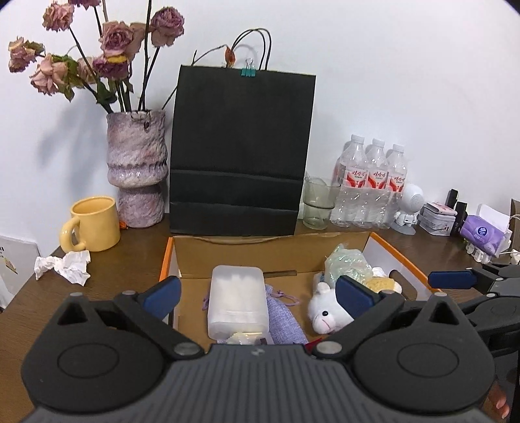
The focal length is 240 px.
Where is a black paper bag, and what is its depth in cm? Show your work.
Pixel: (240, 150)
Endpoints: (170, 146), (306, 161)
Apparent size = sqrt((306 - 170)^2 + (161 - 146)^2) = 137 px
Physical size ≈ 25.2 cm
Depth = focal length * physical size / apparent size = 240 * 25.2 / 137 = 44.1 cm
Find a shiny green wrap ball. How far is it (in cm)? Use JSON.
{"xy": [348, 264], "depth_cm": 28.1}
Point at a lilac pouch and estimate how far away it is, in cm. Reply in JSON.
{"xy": [286, 325], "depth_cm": 25.5}
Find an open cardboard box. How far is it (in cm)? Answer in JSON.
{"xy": [167, 257], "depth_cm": 26.8}
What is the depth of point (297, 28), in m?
0.424
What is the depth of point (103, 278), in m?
0.315
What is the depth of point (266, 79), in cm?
38.6
